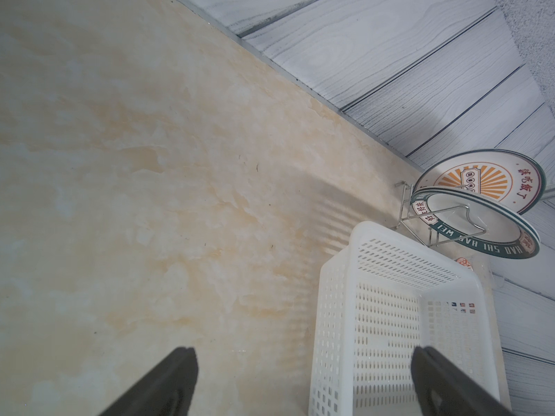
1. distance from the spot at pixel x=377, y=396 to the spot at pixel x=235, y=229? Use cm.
Somewhere around 32.3 centimetres.
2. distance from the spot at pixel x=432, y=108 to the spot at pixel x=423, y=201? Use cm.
Somewhere around 18.5 centimetres.
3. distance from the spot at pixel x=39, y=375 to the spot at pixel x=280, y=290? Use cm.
Somewhere around 22.1 centimetres.
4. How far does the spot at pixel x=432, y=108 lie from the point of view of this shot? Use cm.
Depth: 45.7 centimetres.
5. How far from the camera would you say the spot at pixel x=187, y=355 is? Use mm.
87 millimetres, roughly.
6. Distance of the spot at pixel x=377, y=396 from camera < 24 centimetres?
nope
